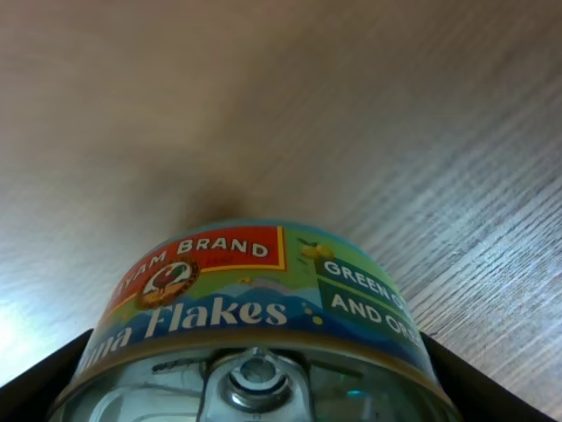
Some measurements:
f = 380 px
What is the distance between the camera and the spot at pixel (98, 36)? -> Maybe 113 mm.
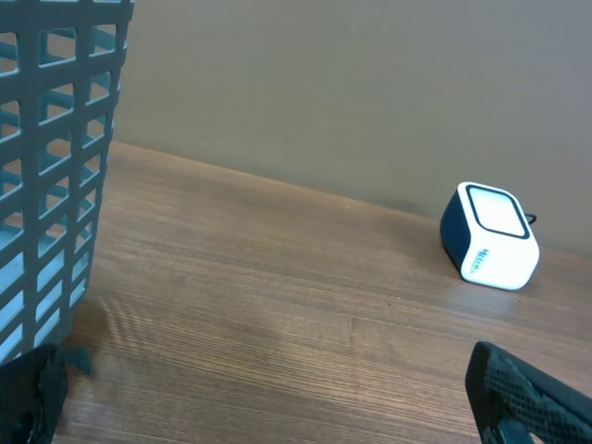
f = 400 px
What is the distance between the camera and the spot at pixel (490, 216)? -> Maybe 520 mm.
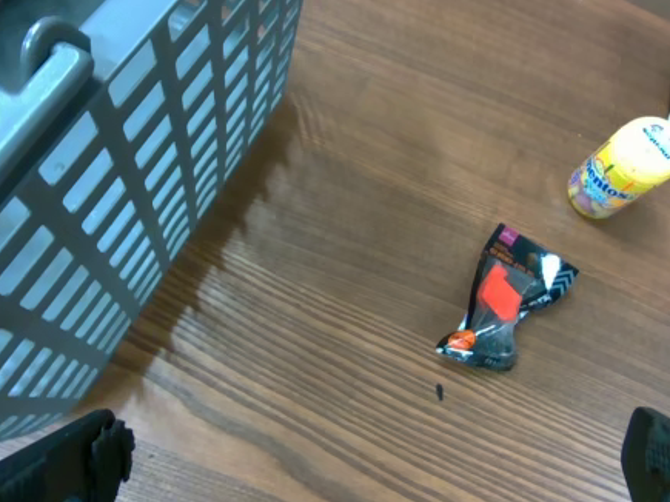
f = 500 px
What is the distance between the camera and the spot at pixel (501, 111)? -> Maybe 506 mm.
